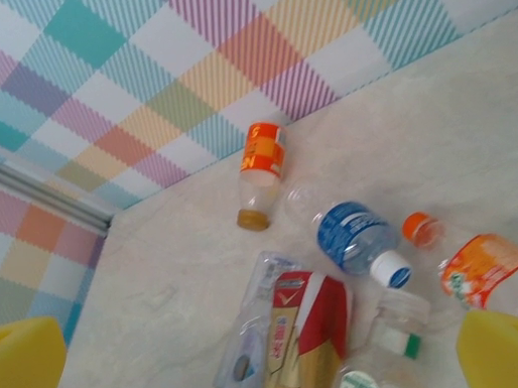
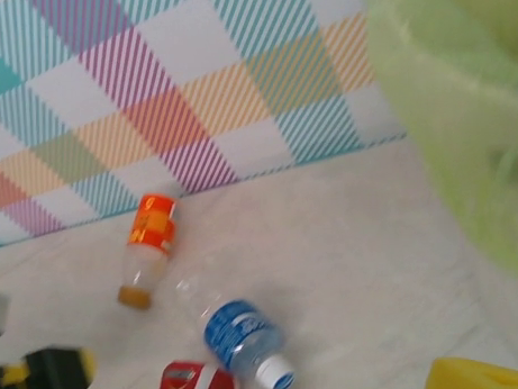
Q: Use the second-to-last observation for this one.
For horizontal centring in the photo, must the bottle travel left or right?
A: Left.
